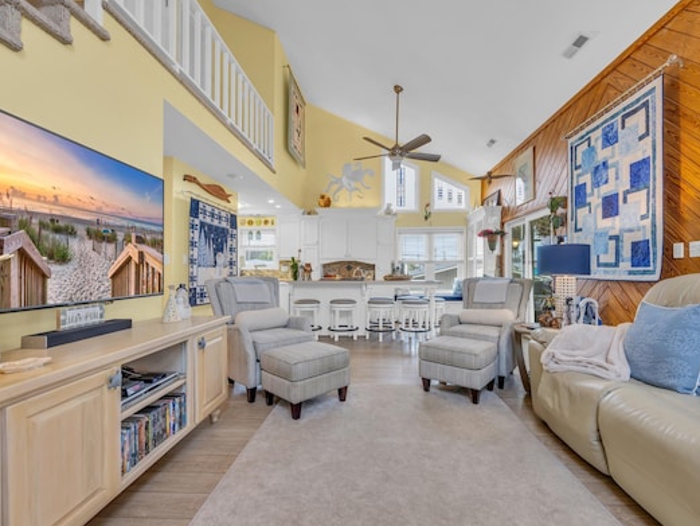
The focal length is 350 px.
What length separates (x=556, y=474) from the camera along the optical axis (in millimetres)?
1825

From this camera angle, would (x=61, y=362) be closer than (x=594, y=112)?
Yes

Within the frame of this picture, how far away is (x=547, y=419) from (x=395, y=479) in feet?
3.71

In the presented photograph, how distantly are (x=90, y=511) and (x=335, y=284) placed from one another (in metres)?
4.08

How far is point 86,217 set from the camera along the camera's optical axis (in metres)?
1.93

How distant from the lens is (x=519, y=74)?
3.69m

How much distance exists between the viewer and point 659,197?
2.52 meters

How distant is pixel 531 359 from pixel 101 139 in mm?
3179

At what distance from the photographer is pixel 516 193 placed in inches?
212

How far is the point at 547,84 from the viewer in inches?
146

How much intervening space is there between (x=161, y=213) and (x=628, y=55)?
395cm

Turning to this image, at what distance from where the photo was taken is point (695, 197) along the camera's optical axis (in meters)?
2.28

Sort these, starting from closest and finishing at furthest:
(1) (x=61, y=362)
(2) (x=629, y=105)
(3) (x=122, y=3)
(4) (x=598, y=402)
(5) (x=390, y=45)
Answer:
(1) (x=61, y=362)
(4) (x=598, y=402)
(3) (x=122, y=3)
(2) (x=629, y=105)
(5) (x=390, y=45)

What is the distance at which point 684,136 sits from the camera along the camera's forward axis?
2362 millimetres

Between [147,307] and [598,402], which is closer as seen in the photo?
[598,402]

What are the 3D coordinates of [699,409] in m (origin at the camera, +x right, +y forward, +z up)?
(1.50, 1.44, -0.63)

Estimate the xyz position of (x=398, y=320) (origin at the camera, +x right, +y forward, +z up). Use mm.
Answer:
(856, 6111, -1014)

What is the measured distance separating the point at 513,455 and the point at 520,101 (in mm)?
3919

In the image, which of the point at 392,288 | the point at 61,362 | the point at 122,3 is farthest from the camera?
the point at 392,288

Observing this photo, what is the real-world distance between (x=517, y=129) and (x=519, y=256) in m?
1.87

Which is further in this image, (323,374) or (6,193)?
(323,374)

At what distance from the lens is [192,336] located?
2178 millimetres

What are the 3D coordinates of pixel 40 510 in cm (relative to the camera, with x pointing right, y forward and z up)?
(-99, 117, -79)
